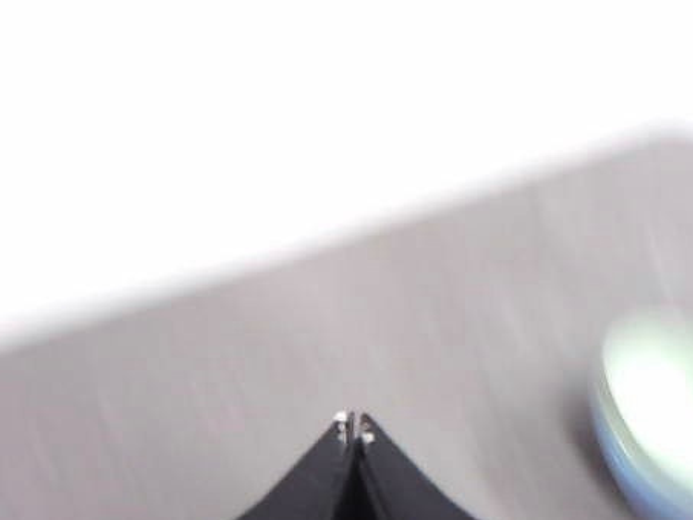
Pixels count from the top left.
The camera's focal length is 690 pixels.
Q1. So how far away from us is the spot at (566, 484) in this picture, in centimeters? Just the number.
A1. 59.3

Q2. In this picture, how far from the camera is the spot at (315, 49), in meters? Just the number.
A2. 0.799

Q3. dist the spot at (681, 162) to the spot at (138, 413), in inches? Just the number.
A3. 35.8

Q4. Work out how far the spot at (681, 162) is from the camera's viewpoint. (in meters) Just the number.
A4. 1.116

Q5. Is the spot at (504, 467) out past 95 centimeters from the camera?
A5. no

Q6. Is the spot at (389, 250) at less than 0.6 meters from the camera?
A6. no

